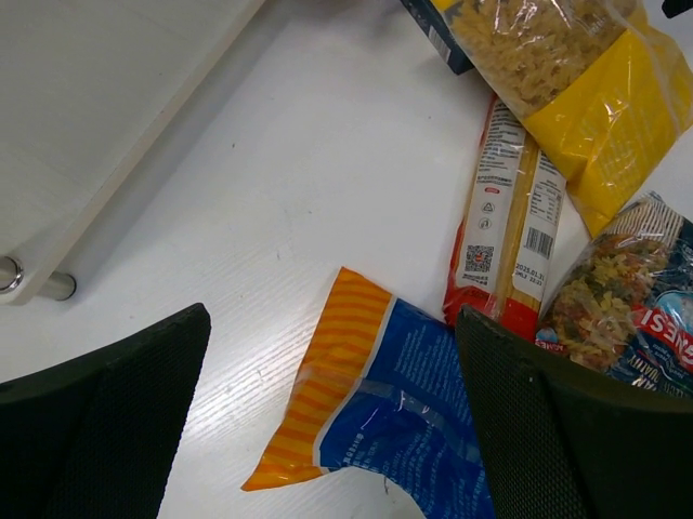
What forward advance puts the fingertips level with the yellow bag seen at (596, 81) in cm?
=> 24.1
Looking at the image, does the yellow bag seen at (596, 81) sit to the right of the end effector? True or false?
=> True
